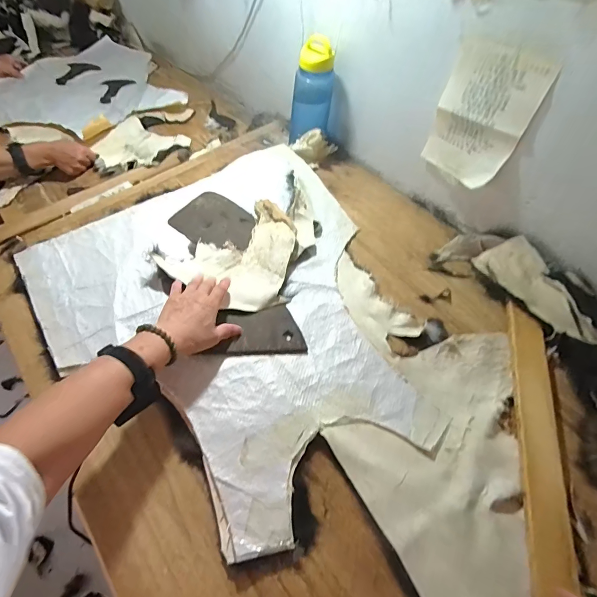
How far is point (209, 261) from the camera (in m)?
0.62
